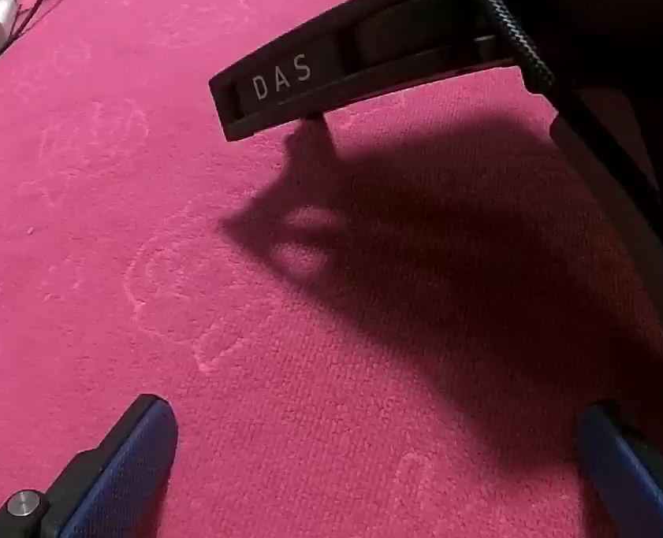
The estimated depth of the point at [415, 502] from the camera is 10.0 centimetres.
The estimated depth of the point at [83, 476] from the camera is 7.6 centimetres.
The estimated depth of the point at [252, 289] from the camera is 13.7 centimetres.
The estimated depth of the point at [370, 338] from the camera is 12.6 centimetres.
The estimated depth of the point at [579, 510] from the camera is 9.3 centimetres.
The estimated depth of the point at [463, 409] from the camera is 11.2 centimetres.
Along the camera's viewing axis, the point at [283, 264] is 14.2 centimetres out.
